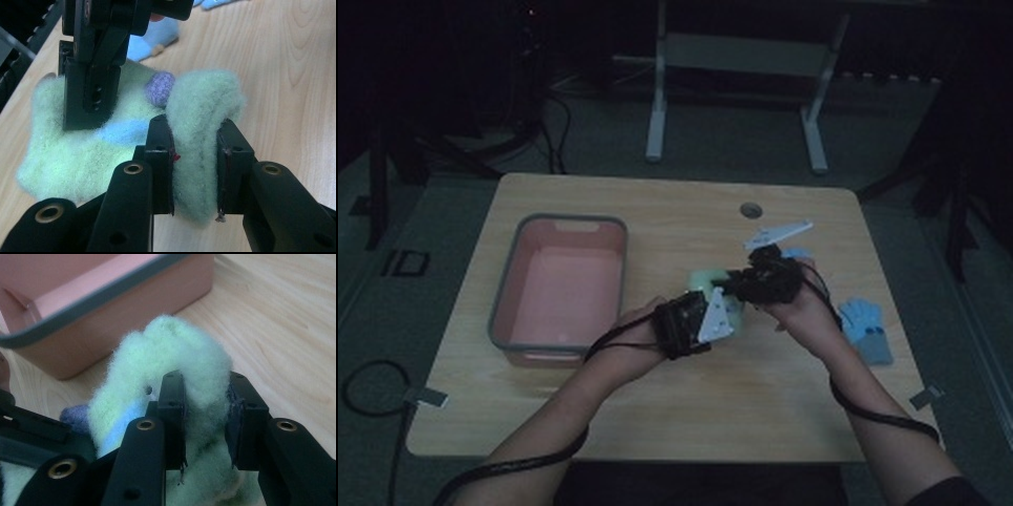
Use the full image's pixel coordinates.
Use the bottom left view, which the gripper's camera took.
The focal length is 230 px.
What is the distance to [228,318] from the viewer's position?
0.28 m

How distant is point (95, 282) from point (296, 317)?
29.1 cm

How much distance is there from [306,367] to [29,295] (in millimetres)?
389

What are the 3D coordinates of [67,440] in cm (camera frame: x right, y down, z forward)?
(-3.7, 2.2, 8.5)

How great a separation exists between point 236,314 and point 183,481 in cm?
24.9

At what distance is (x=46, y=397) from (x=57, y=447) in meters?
0.21

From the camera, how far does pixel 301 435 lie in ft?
0.21

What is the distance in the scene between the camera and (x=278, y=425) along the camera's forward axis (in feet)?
0.23

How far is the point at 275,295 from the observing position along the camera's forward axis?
11.42 inches

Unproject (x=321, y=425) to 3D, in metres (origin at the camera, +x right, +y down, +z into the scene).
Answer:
(0.141, 0.042, 0.201)

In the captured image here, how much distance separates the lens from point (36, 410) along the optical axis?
264 mm

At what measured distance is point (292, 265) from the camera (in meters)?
0.31

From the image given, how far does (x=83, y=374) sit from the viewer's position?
0.913 ft

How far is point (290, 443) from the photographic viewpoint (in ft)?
0.20

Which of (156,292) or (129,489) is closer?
(129,489)

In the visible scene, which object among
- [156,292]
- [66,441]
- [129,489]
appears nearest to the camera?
[129,489]

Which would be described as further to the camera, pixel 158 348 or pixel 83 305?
pixel 83 305

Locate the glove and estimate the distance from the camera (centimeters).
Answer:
(179, 353), 9.4 centimeters
